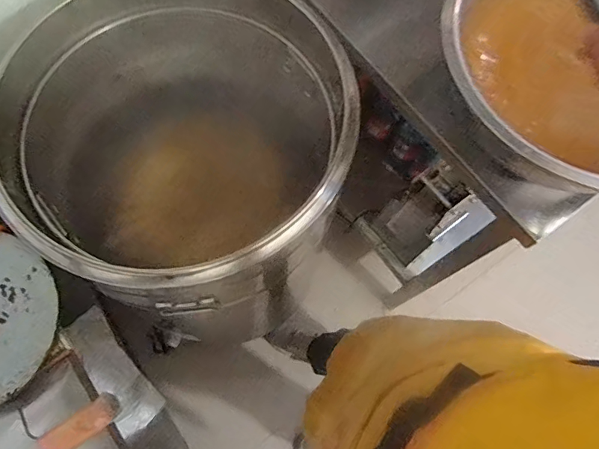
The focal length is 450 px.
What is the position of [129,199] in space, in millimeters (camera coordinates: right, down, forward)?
(-339, -50, 870)

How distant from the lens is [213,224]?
0.935 meters

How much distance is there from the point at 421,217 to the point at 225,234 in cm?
42.1

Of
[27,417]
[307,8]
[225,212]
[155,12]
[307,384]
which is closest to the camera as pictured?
[27,417]

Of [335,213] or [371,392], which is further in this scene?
[335,213]

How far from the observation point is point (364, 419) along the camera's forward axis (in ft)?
1.414

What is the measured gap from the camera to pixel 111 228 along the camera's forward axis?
84.4cm

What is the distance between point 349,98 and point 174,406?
922 mm

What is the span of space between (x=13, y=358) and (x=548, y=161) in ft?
2.133

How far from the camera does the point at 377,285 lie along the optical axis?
1.344m

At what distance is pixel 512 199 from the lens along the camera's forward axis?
0.620 metres

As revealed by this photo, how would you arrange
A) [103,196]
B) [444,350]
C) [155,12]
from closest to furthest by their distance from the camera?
1. [444,350]
2. [155,12]
3. [103,196]

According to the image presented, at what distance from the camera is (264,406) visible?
3.994 feet

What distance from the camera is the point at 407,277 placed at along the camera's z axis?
1.127m

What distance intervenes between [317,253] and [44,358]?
0.862m

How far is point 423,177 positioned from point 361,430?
1.836 feet

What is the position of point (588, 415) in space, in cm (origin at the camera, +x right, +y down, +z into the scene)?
(14.9, 9.9, 24.4)

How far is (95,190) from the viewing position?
0.838 metres

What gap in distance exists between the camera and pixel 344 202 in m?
1.240

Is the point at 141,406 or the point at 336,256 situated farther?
the point at 336,256

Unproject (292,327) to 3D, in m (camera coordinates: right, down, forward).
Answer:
(-0.022, 0.291, 1.262)

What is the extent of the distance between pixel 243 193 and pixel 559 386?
74.1cm

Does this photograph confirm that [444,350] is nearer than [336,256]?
Yes
